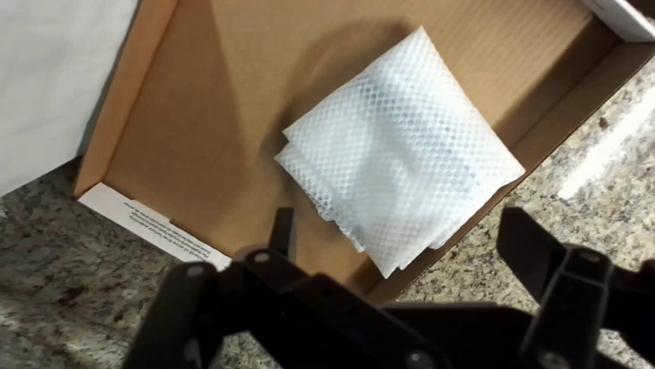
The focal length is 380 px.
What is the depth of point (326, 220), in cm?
36.0
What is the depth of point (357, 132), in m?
0.327
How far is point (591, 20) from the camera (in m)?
0.300
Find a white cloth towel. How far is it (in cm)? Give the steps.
Location: (396, 158)
Opposite edges: (322, 217), (472, 104)
Apparent size = sqrt((472 - 322)**2 + (217 - 104)**2) = 188 px
Physical size ~ 16.4 cm
Distance from the camera = focal length * physical size / apparent size = 380 * 16.4 / 188 = 33.1 cm
